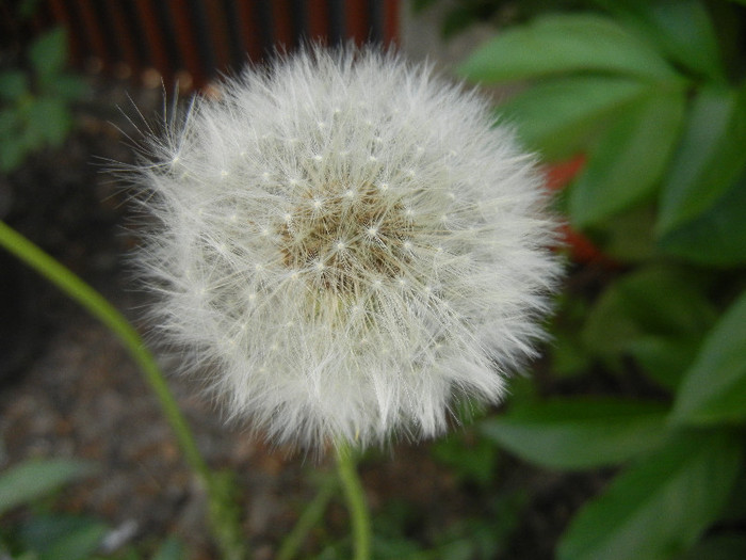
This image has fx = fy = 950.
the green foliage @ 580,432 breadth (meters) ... 0.026
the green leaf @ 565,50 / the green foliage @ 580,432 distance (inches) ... 5.5
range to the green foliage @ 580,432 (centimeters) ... 35.2
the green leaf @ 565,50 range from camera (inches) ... 11.8
